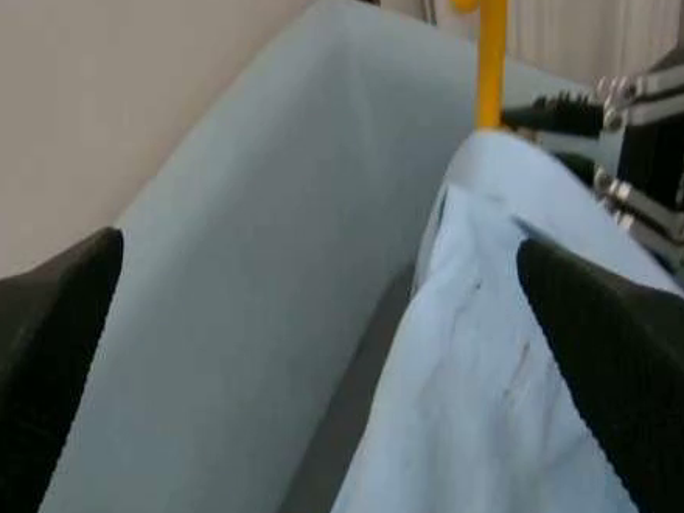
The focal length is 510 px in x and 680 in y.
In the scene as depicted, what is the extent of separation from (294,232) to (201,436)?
25.0 centimetres

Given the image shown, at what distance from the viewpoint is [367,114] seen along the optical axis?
824 mm

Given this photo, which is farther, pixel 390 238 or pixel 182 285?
pixel 390 238

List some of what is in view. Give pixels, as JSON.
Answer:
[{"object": "shirt", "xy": [515, 422]}]

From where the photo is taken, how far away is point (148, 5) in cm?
58.1

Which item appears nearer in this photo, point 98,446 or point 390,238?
point 98,446

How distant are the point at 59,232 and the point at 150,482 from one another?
0.236m

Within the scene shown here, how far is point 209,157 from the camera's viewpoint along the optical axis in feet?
2.055

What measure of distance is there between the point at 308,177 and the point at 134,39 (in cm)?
28.4

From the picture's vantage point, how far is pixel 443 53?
74.9 centimetres

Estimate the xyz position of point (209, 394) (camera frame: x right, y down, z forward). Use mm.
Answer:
(-168, 130, 619)

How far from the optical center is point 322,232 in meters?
0.779

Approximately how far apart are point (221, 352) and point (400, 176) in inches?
15.04

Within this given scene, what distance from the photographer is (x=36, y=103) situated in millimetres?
474

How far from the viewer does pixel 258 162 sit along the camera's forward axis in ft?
2.198

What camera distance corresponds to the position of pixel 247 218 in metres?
0.654

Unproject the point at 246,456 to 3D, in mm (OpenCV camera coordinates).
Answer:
(-133, 207, 684)
